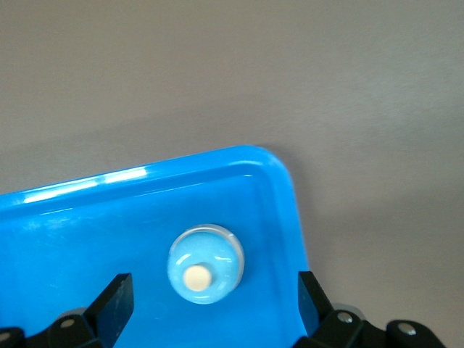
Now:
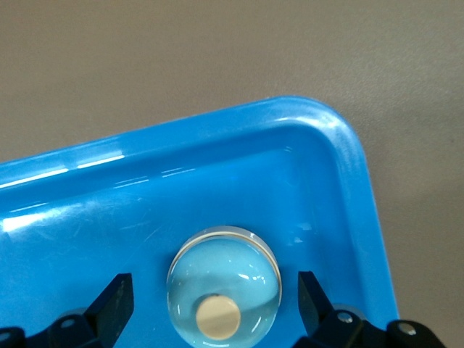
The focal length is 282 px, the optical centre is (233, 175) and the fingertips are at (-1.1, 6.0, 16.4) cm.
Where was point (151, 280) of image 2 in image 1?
[159, 257]
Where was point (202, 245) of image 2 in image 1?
[192, 235]
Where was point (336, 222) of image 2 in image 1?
[276, 223]
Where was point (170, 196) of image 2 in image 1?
[173, 203]
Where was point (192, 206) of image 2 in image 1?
[188, 210]
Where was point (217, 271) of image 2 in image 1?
[199, 251]
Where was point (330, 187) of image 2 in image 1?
[272, 201]
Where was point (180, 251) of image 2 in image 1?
[179, 238]
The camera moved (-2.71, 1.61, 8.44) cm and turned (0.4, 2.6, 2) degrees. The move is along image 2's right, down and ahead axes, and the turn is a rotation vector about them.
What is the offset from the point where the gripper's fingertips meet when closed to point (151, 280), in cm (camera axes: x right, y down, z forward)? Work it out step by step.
Match in image 1: (159, 257)
Lens distortion: small
Without the rotation = (159, 257) rotated by (-0.4, -2.6, -2) degrees = (148, 263)
Parallax in y = 263 - 280 = -17 px
Pixels from centre = 263 - 175 = 88 px
Depth = (focal length · move down - pixels from centre · move ahead) / parallax = (282 · 1.61 - 88 · 8.44) / (-17) = (454.02 - 742.72) / (-17) = -288.7 / (-17) = 17.0 cm
Right of the camera = (x - centre x) · depth / focal length = (151 - 233) · 17.0 / 282 = -4.9 cm
Down from the camera = (y - centre y) · depth / focal length = (280 - 175) · 17.0 / 282 = 6.3 cm
From the fingertips = (right, down, depth) - fingertips = (-4.9, 6.3, 17.0) - (-1.1, 6.0, 16.4) = (-3.8, 0.3, 0.6) cm
Is that point where the fingertips would close? maybe
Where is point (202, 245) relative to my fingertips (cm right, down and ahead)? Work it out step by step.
Match in image 1: (192, 235)
Lens distortion: small
Without the rotation = (192, 235) rotated by (-0.4, -2.6, -2) degrees = (181, 239)
Parallax in x = 181 - 202 = -21 px
Pixels from centre = 181 - 233 = -52 px
Depth = (focal length · move right - pixels from centre · move ahead) / parallax = (282 · (-2.71) - (-52) · 8.44) / (-21) = (-764.22 - (-438.88)) / (-21) = -325.34 / (-21) = 15.5 cm
Right of the camera = (x - centre x) · depth / focal length = (202 - 233) · 15.5 / 282 = -1.7 cm
Down from the camera = (y - centre y) · depth / focal length = (245 - 175) · 15.5 / 282 = 3.8 cm
From the fingertips = (right, down, depth) - fingertips = (-1.7, 3.8, 15.5) - (-1.1, 6.0, 16.4) = (-0.6, -2.2, -0.9) cm
Is that point where the fingertips would close? no
